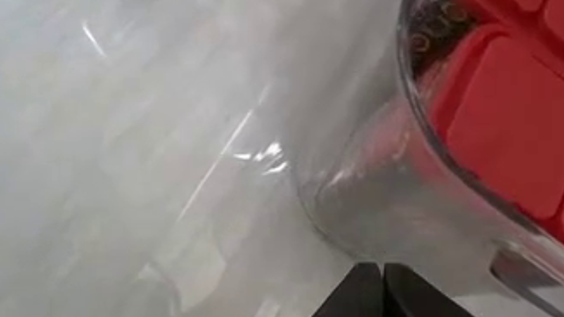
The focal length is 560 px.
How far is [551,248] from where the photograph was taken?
4.76 inches

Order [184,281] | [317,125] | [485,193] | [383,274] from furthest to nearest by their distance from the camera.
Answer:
[317,125], [184,281], [485,193], [383,274]

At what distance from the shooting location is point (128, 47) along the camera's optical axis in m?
0.204

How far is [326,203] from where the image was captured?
189mm

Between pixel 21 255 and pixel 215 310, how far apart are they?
62 millimetres

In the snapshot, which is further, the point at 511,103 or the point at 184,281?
the point at 184,281

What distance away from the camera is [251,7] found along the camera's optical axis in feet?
0.727

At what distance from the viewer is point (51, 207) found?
184 mm

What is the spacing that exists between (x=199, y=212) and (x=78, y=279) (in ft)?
0.143

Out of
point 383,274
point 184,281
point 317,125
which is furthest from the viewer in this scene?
point 317,125

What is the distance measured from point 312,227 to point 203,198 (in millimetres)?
41

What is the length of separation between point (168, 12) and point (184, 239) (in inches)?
3.26

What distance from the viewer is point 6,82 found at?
19.0 cm

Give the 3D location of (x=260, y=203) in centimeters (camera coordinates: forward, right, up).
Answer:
(20.2, -0.7, -1.6)

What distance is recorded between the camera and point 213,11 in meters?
0.217

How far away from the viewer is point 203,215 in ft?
0.642

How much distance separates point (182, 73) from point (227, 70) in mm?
16

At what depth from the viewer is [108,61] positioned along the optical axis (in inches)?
7.92

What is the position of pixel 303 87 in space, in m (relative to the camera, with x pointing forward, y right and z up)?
(0.218, 0.009, 0.027)

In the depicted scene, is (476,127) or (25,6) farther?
(25,6)

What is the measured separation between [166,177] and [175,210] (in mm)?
12

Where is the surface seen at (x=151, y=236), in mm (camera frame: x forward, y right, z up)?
(189, -43, -26)
